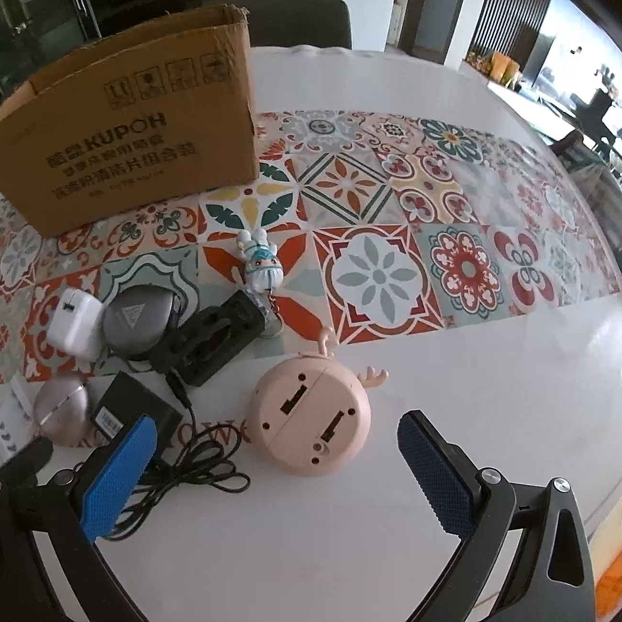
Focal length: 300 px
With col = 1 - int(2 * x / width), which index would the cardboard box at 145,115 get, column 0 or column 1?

Column 1

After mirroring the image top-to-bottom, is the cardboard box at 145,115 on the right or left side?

Left

